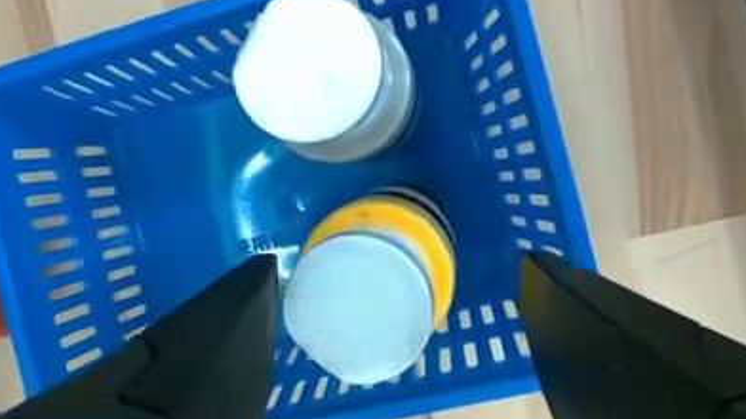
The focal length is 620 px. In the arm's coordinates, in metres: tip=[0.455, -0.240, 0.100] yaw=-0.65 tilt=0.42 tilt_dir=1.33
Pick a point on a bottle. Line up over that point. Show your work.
Bottle: pixel (322, 77)
Spot straight below the gripper: (415, 285)
Error right in the image ≈ -0.016 m
Error up in the image ≈ 0.036 m
Image right, in the arm's axes = (cos(yaw), sin(yaw)) = (cos(-0.65), sin(-0.65)) = (0.796, -0.605)
Image up, in the arm's axes = (-sin(yaw), cos(yaw)) = (0.605, 0.796)
Move = error right * image right + error up * image up = -0.016 * (0.796, -0.605) + 0.036 * (0.605, 0.796) = (0.009, 0.038) m
New position = tip + move = (0.455, -0.240) + (0.009, 0.038) = (0.464, -0.202) m
Length of the move = sqrt(0.009^2 + 0.038^2) = 0.039 m
Lined up already (within 0.02 m)? 0.039 >= 0.02, so no
